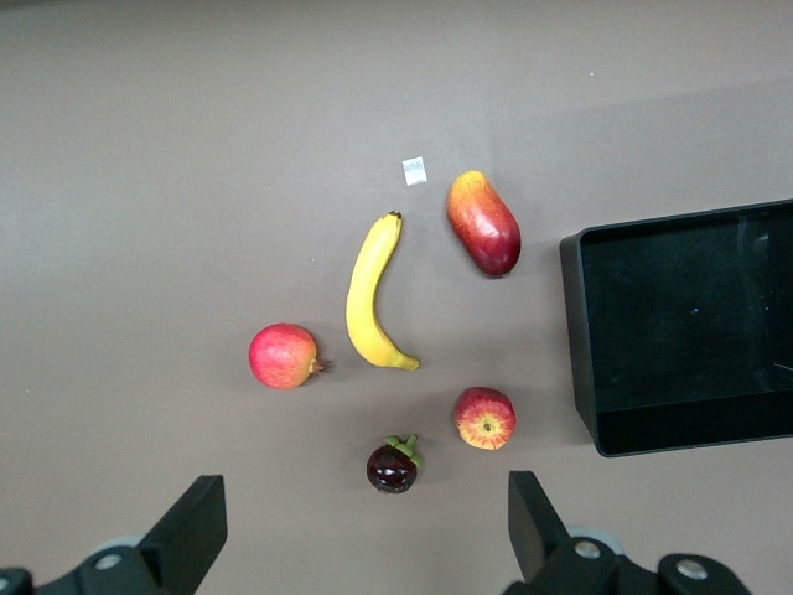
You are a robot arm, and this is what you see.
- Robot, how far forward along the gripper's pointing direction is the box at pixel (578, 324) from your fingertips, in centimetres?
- That'd be 35.3 cm.
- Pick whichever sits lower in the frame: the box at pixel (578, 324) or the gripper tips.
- The gripper tips are lower in the frame.
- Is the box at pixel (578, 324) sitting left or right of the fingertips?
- For the box at pixel (578, 324), it's right.
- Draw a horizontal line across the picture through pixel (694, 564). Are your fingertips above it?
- Yes.
